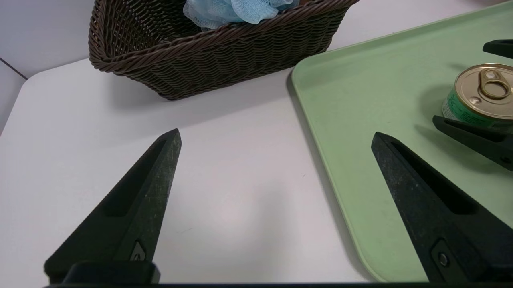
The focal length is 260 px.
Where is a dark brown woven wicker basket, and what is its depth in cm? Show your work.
Pixel: (211, 61)
Endpoints: (89, 50), (325, 50)
Size in the image = 325 − 89 = 236 px
Physical size ≈ 27.1 cm
Distance from the camera = focal length × physical size / size in the image = 260 × 27.1 / 236 = 29.9 cm
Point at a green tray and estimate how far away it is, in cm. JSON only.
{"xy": [373, 85], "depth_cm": 30.2}
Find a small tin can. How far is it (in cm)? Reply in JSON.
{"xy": [478, 104], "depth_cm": 22.7}
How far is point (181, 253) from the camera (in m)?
0.243
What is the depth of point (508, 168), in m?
0.206
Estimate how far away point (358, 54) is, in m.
0.331
